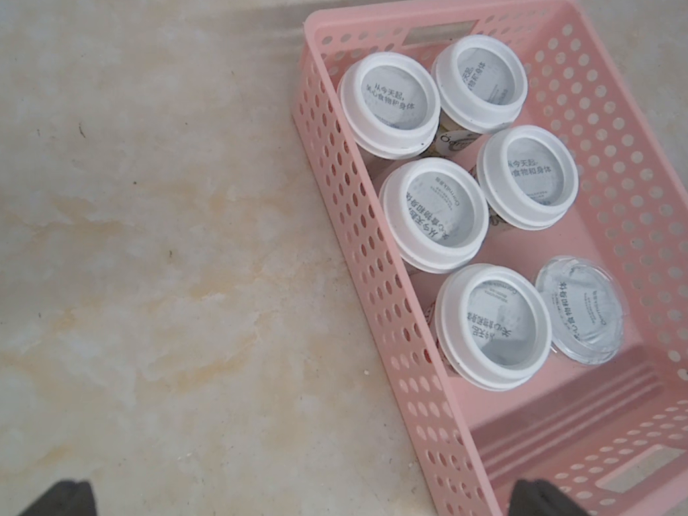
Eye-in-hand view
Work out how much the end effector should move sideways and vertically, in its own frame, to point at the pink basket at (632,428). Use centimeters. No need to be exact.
The gripper should go 25cm right and 18cm down.
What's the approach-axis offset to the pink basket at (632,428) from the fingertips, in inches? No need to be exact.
About 7in.
